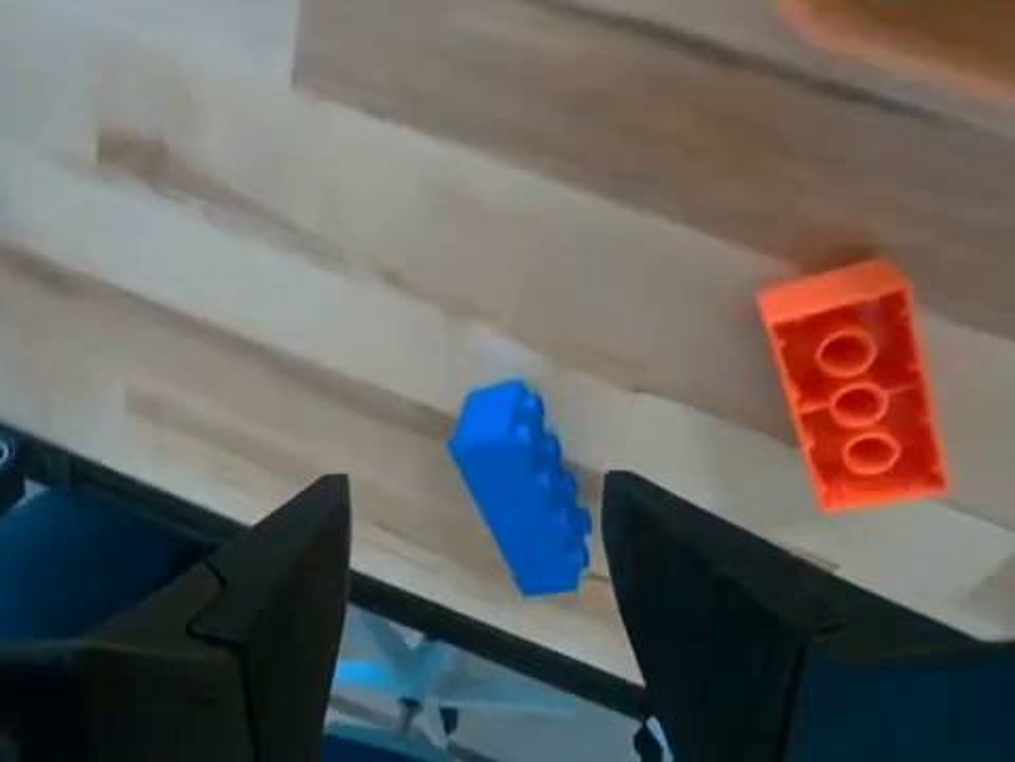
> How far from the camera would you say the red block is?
The range from the camera to the red block is 17.4cm.
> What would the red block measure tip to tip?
The estimate for the length of the red block is 6.5cm.
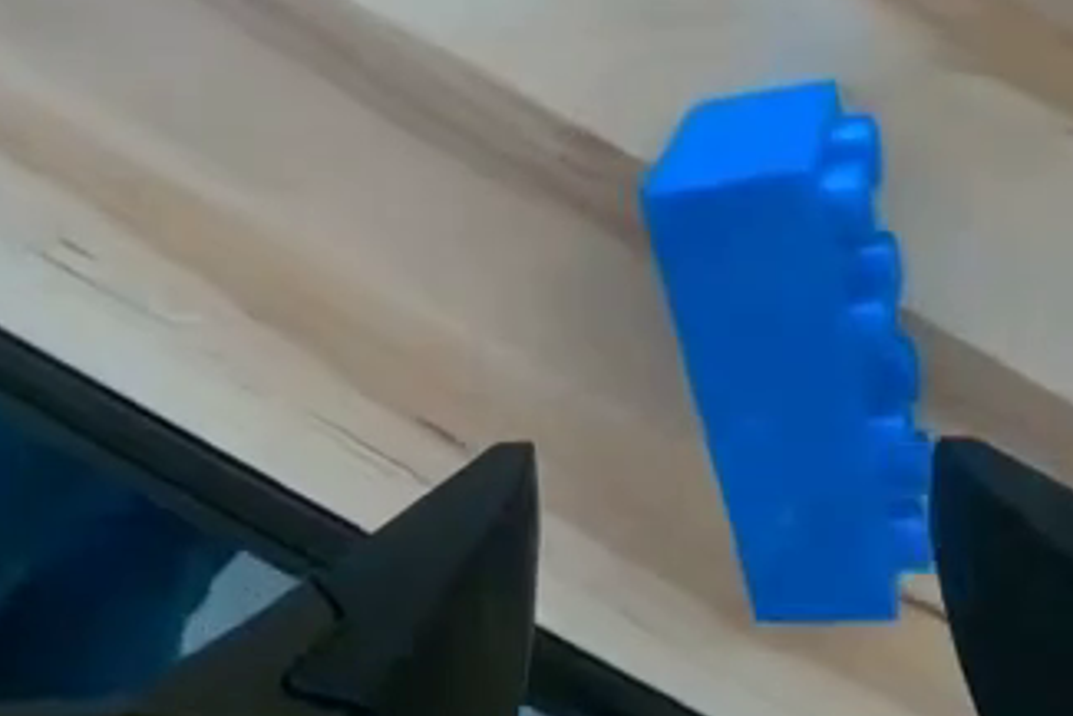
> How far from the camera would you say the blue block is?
The range from the camera to the blue block is 11.8cm.
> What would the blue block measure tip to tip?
The estimate for the length of the blue block is 6.9cm.
